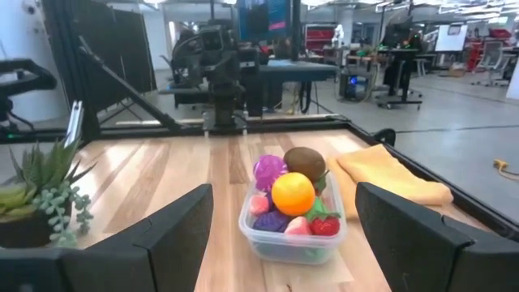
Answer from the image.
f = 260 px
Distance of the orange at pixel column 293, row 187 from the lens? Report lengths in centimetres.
Close to 31.5 centimetres.

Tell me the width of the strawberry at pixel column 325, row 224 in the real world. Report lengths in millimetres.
Maybe 31 millimetres.

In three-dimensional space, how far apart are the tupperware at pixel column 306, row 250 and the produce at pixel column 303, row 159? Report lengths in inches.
4.9 inches or so.

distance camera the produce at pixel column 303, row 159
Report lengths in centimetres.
It's roughly 36.7 centimetres from the lens.

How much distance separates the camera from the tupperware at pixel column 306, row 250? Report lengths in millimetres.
Depth: 288 millimetres.

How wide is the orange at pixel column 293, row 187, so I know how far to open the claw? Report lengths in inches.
Around 2.0 inches across.

